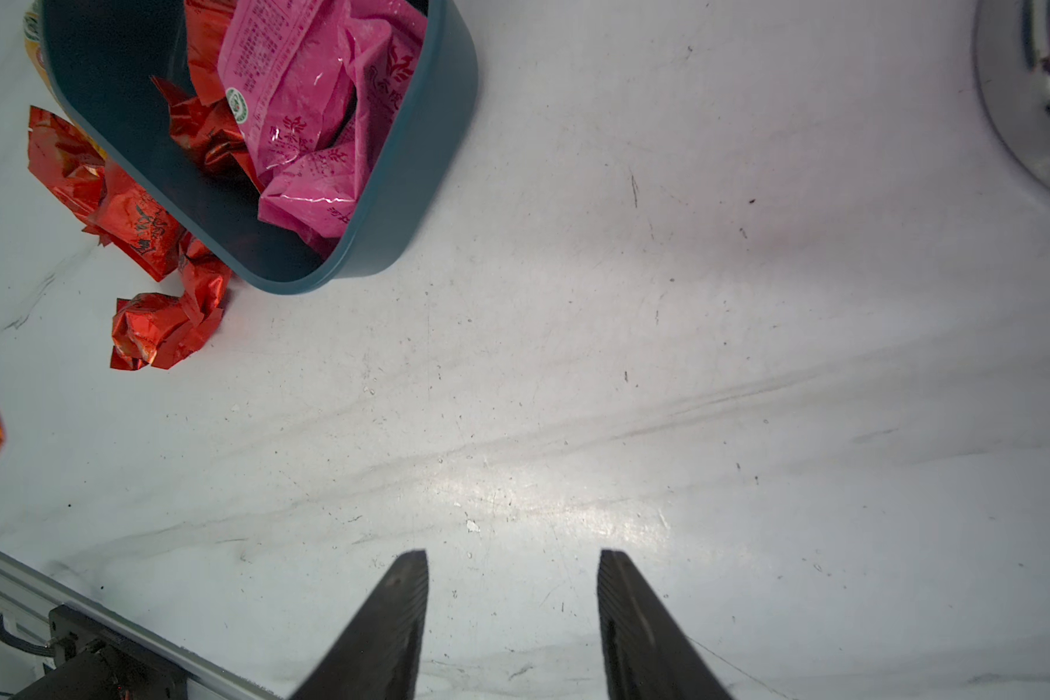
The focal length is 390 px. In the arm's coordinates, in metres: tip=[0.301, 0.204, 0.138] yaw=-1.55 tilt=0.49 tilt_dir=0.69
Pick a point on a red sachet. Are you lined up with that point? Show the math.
Red sachet: at (66, 164)
Spot straight below the gripper: (590, 433)
Error right in the picture ≈ -0.351 m
Error up in the picture ≈ 0.153 m
Picture right, in the arm's axes = (cos(yaw), sin(yaw)) = (cos(-1.55), sin(-1.55)) = (0.021, -1.000)
Picture up, in the arm's axes = (-sin(yaw), cos(yaw)) = (1.000, 0.021)
Move = error right × picture right + error up × picture up = -0.351 × (0.021, -1.000) + 0.153 × (1.000, 0.021) = (0.146, 0.354) m
Goal = tip + move = (0.301, 0.204) + (0.146, 0.354) = (0.447, 0.558) m
Length of the move = √(0.146² + 0.354²) = 0.383 m
Lined up (within 0.02 m)? 0.383 ≥ 0.02, so no
